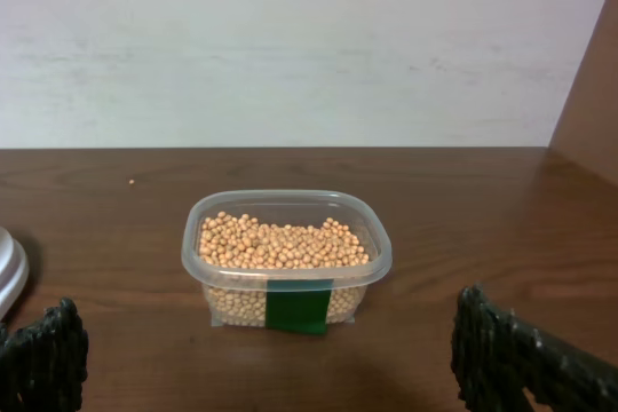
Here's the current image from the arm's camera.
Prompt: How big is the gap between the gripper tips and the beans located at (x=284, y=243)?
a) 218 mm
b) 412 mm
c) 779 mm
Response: a

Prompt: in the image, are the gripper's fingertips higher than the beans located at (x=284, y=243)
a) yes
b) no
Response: b

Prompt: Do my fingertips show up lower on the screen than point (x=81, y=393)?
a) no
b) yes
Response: a

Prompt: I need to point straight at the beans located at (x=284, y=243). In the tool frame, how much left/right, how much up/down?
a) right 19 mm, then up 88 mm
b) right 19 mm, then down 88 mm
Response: b

